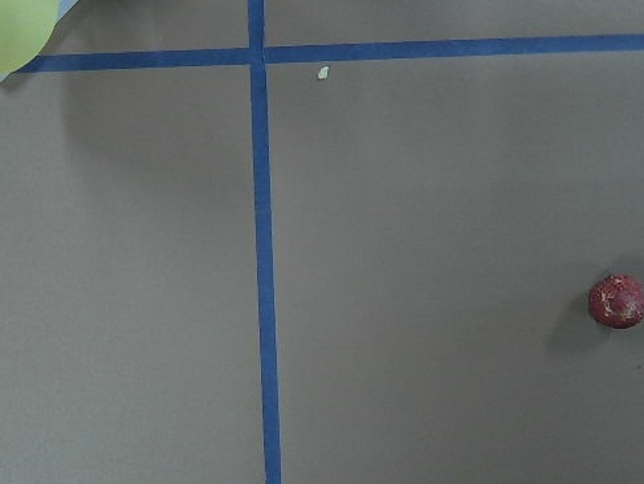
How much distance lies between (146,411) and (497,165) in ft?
0.846

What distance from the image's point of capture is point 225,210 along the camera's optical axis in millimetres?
367

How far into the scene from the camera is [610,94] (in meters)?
0.378

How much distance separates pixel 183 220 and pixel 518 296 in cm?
20.6

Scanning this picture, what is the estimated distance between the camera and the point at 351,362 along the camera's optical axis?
37.3 cm

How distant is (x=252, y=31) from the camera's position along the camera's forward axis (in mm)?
367

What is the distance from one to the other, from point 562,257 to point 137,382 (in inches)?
10.50

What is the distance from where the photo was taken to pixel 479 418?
1.237ft

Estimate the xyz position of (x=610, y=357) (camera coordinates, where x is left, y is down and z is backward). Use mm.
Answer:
(-173, 70, -381)

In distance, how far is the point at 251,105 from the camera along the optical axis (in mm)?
367

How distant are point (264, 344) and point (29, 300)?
14.4cm

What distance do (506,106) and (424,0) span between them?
0.261 feet

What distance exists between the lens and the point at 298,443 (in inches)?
14.63

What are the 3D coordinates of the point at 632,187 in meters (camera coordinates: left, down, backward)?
(-0.185, -0.032, -0.380)

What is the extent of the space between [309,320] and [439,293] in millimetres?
80

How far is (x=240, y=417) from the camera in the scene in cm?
36.9

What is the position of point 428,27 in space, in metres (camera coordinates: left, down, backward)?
(-0.063, -0.127, -0.372)

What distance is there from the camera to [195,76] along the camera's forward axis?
365 millimetres
